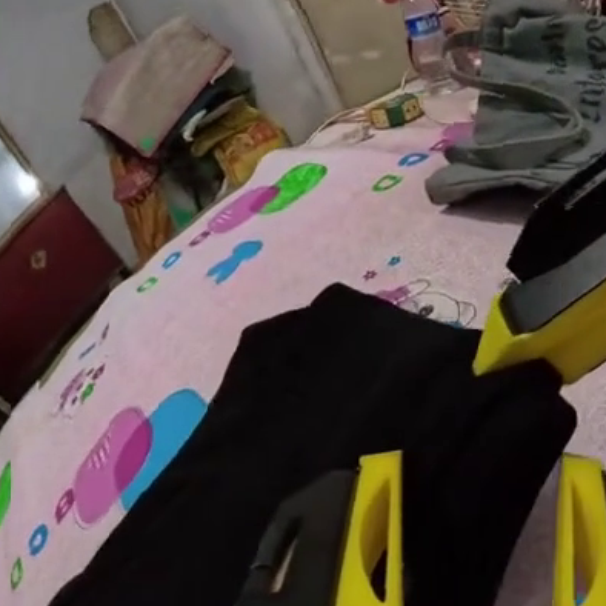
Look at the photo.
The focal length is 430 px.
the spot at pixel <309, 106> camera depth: 2569 mm
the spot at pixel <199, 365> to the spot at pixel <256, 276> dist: 163 mm
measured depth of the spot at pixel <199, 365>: 571 mm
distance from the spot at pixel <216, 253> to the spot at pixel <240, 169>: 2150 mm
